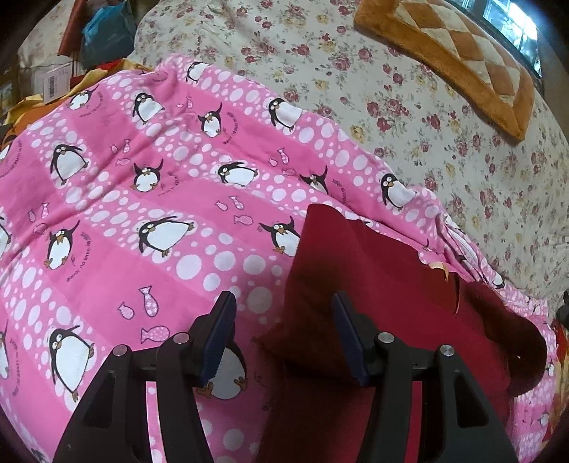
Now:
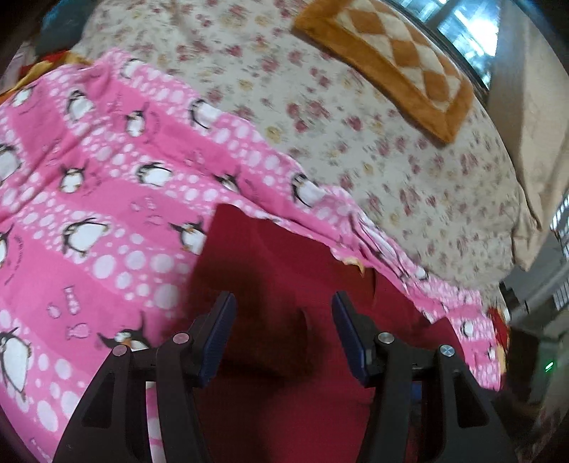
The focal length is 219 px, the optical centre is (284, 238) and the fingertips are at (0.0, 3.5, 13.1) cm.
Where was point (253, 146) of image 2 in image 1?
[340, 145]
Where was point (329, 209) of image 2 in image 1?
[417, 210]
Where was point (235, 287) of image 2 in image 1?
[327, 290]
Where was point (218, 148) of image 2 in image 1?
[303, 148]
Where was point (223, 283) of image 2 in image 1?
[320, 286]
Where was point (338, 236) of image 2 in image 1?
[424, 239]
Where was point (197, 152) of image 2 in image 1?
[281, 152]
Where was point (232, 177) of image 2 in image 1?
[320, 177]
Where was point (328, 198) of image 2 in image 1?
[416, 200]
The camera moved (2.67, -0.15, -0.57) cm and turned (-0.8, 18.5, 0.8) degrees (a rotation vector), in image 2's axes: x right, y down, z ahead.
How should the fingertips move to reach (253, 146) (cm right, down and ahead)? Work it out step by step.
In image 1: (340, 145)
Lens distortion: too large to triangulate
Depth by eye ≈ 28.1 cm
Right of the camera ≈ -4.3 cm
Down from the camera ≈ -12.7 cm
From the fingertips = (right, down, depth) - fingertips = (-4.3, -12.7, 28.1) - (0.0, 3.5, 13.1) = (-4.3, -16.2, 15.0) cm
Between the fingers? no
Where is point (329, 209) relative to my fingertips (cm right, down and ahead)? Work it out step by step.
In image 1: (417, 210)
Lens distortion: too large to triangulate
Depth by eye ≈ 31.7 cm
Right of the camera = (x - centre x) * depth / focal length = (329 - 284) * 31.7 / 219 = 6.5 cm
Down from the camera = (y - centre y) * depth / focal length = (209 - 238) * 31.7 / 219 = -4.2 cm
From the fingertips = (right, down, depth) - fingertips = (6.5, -4.2, 31.7) - (0.0, 3.5, 13.1) = (6.5, -7.7, 18.6) cm
Between the fingers? no
